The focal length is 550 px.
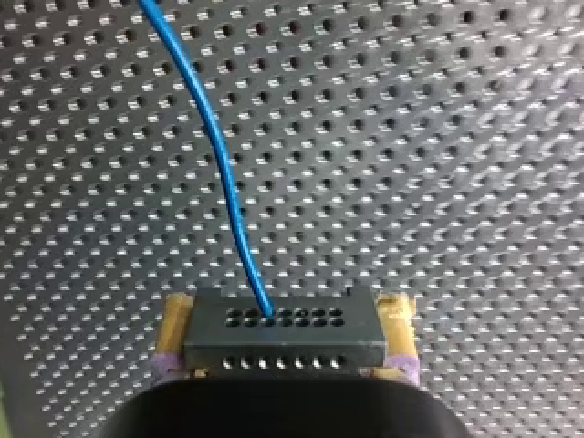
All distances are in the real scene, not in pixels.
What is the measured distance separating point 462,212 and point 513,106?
75mm

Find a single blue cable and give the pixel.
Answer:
(214, 135)

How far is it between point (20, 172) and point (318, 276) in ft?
0.729

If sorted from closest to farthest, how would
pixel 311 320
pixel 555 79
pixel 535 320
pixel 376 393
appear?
pixel 376 393 < pixel 311 320 < pixel 555 79 < pixel 535 320

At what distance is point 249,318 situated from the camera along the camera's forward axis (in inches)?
4.62

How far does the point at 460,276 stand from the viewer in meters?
0.398

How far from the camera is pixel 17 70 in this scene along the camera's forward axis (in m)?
0.348

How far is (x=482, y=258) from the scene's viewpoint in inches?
15.36

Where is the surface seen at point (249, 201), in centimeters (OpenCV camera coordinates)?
(-3.0, -1.2, 38.2)

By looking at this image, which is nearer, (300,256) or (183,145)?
(183,145)

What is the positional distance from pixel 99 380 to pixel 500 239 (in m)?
0.343

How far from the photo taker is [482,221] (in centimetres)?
37.8

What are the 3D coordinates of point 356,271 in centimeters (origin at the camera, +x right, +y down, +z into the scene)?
(4.7, 3.8, 40.1)

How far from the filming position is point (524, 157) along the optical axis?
355 mm

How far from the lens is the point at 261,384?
82 millimetres

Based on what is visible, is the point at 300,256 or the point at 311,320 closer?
the point at 311,320

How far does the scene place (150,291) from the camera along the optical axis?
0.420 meters

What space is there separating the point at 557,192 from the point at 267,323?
0.311 meters
